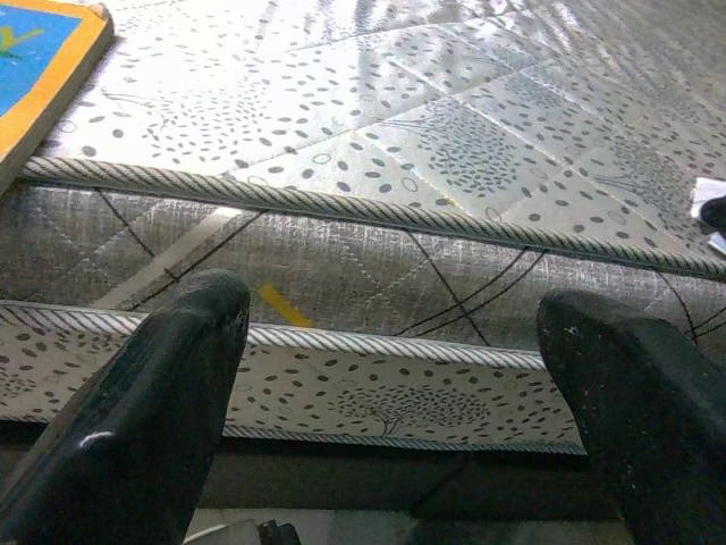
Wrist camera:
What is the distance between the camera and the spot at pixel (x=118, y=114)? about 234 millimetres
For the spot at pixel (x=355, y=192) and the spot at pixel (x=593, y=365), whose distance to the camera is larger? the spot at pixel (x=355, y=192)
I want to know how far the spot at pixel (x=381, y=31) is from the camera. about 379 millimetres
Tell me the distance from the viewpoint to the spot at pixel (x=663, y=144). about 351 millimetres
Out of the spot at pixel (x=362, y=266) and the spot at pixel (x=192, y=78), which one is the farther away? the spot at pixel (x=192, y=78)
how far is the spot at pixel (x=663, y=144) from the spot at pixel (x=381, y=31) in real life about 238 millimetres
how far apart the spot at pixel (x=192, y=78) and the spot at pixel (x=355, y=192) about 129 millimetres
